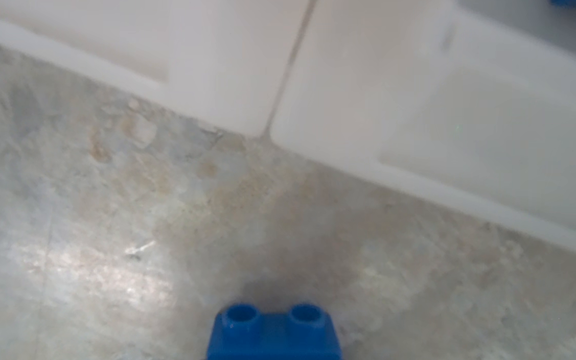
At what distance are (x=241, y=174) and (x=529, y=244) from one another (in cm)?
7.9

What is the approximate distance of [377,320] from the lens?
96mm

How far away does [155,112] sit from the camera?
0.08 meters

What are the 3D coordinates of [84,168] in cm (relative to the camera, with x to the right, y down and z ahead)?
(-5.1, -0.3, 8.4)

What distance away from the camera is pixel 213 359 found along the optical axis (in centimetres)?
7.7

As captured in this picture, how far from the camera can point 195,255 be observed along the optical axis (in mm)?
90

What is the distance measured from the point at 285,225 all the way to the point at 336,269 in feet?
0.06

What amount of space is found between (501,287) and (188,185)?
8.9 centimetres

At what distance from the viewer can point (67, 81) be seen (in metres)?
0.08

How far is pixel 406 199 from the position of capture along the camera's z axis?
0.09 metres

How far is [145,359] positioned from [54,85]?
0.235 feet

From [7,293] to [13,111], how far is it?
4.6 cm

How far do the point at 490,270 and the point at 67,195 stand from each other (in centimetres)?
11.3

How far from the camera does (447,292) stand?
9.6 centimetres

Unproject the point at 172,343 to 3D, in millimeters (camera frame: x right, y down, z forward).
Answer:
(-32, 43, 94)

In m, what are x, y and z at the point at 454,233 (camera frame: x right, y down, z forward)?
(0.044, 0.013, 0.093)

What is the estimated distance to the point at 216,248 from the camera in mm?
90

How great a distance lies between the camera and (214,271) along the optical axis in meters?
0.09
